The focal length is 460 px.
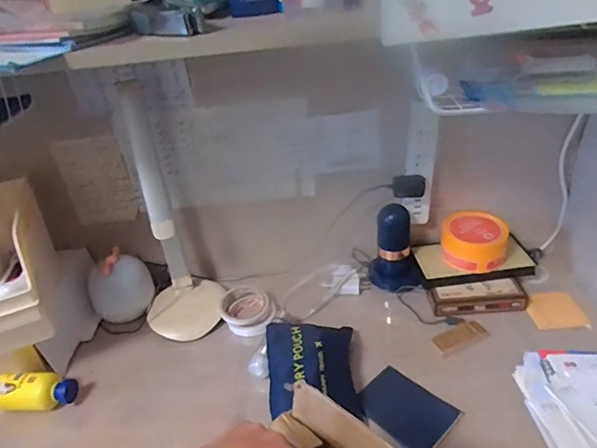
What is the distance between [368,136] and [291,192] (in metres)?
0.18

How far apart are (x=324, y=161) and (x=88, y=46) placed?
438mm

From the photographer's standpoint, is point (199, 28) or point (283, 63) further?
point (283, 63)

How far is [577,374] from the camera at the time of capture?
0.62 metres

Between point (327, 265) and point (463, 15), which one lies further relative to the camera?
point (327, 265)

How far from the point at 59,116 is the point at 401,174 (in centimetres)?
56.4

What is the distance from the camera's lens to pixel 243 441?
1.116ft

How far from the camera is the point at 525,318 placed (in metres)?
0.78

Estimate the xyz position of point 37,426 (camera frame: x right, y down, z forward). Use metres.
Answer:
(-0.407, 0.315, 0.720)

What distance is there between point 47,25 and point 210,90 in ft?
0.97

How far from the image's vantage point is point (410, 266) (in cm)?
85.8

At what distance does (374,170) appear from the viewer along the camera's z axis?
2.658 feet

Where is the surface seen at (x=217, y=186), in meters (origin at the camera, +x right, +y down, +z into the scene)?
(-0.157, -0.073, 0.889)

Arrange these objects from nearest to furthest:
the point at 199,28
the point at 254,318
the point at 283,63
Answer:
1. the point at 199,28
2. the point at 283,63
3. the point at 254,318

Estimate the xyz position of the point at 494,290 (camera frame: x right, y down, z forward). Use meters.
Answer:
(0.345, 0.117, 0.812)

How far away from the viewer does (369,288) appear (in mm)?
891

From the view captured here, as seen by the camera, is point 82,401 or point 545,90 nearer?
point 545,90

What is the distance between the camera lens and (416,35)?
16.81 inches

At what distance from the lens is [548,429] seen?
58.6cm

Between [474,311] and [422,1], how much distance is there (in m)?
0.56

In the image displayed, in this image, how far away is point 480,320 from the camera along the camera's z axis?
0.79 metres

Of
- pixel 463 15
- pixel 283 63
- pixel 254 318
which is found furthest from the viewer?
pixel 254 318

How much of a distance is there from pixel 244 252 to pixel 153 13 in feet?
1.71
